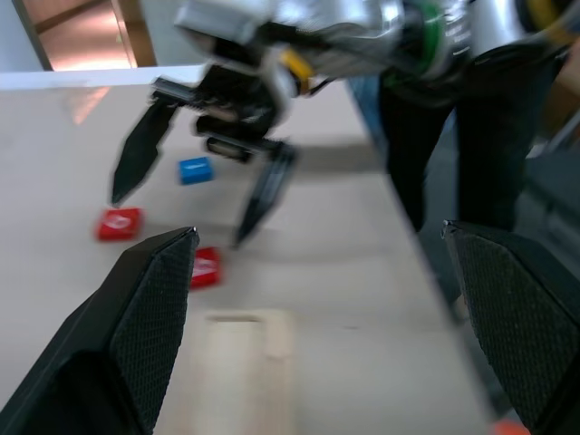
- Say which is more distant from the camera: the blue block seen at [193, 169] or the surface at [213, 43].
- the blue block seen at [193, 169]
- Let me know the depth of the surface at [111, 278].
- 7 cm
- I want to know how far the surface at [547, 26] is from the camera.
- 27 cm
